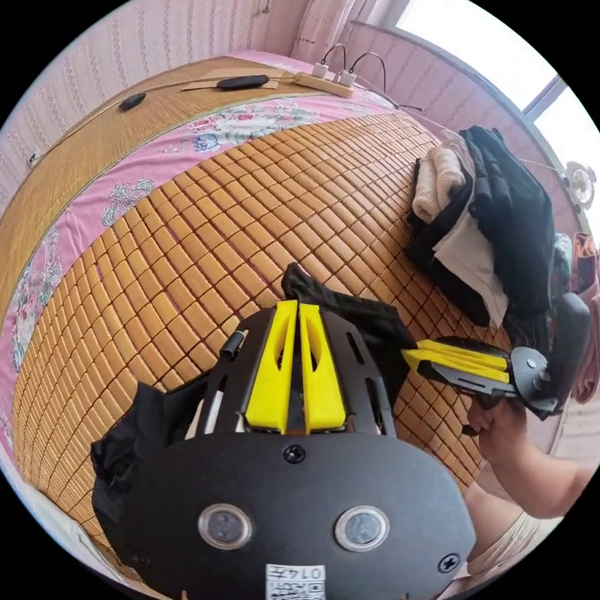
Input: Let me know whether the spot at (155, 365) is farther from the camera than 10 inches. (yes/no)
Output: No.
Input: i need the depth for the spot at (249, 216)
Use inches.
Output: About 9.4 inches.
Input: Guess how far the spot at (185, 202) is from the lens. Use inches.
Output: About 8.8 inches.
